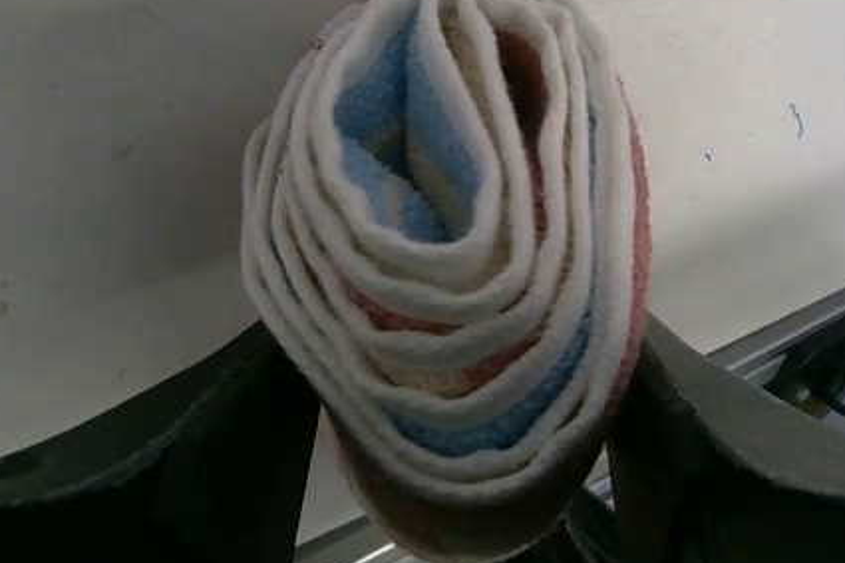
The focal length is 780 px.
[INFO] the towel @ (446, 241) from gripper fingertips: 5 cm.
